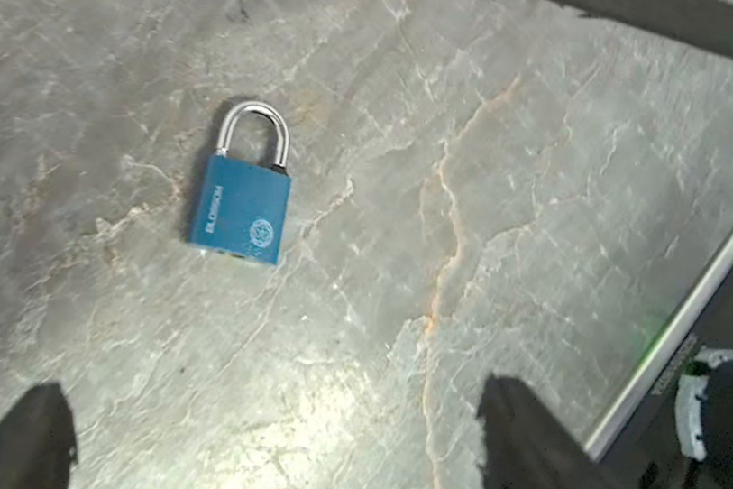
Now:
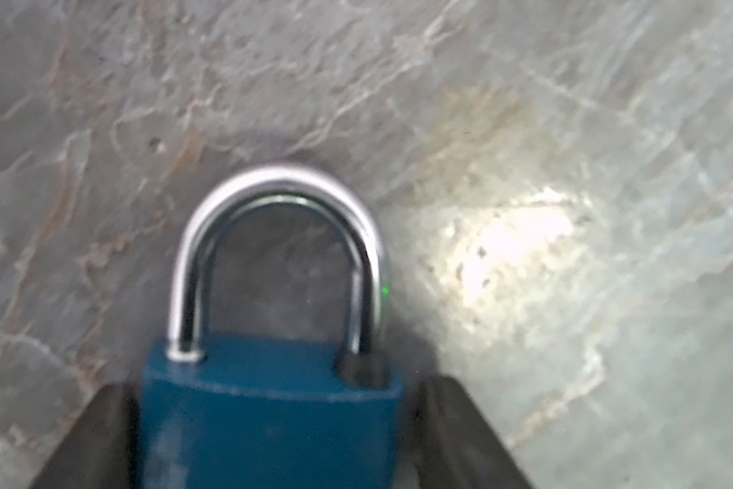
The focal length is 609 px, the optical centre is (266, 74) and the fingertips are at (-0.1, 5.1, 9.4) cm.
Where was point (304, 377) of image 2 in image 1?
[259, 166]
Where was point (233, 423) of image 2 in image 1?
[238, 173]
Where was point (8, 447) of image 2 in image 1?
[141, 211]
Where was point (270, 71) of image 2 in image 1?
[244, 76]
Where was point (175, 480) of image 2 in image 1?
[217, 191]
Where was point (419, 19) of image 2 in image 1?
[290, 65]
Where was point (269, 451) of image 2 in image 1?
[249, 184]
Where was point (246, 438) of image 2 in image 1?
[242, 178]
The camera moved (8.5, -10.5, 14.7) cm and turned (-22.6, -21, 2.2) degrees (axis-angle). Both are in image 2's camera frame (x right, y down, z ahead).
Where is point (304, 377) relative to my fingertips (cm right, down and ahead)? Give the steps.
Match in image 1: (259, 166)
Lens distortion: small
Corrected for the turn = (259, 166) rotated by (22.6, 21, -2.2) degrees = (496, -87)
Disparity in y = -87 - 377 = -464 px
Pixels from centre = -87 - 74 = -161 px
Depth = (focal length · move down - pixels from centre · move ahead) / disparity = (609 · (-10.5) - (-161) · 14.7) / (-464) = (-6394.5 - (-2366.7)) / (-464) = -4027.8 / (-464) = 8.7 cm
Right of the camera ≈ 0.5 cm
Down from the camera ≈ 4.0 cm
Offset = (right, down, depth) - fingertips = (0.5, 4.0, 8.7) - (-0.1, 5.1, 9.4) = (0.6, -1.1, -0.7) cm
Is that point where the fingertips would close? maybe
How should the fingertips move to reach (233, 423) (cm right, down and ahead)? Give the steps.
Match in image 1: (238, 173)
Lens distortion: small
Corrected for the turn = (238, 173) rotated by (22.6, 21, -2.2) degrees = (472, -78)
Disparity in y = -78 - 423 = -501 px
Pixels from centre = -78 - 74 = -152 px
Depth = (focal length · move down - pixels from centre · move ahead) / disparity = (609 · (-10.5) - (-152) · 14.7) / (-501) = (-6394.5 - (-2234.4)) / (-501) = -4160.1 / (-501) = 8.3 cm
Right of the camera ≈ -0.5 cm
Down from the camera ≈ 4.4 cm
Offset = (right, down, depth) - fingertips = (-0.5, 4.4, 8.3) - (-0.1, 5.1, 9.4) = (-0.4, -0.7, -1.1) cm
Is that point where the fingertips would close? maybe
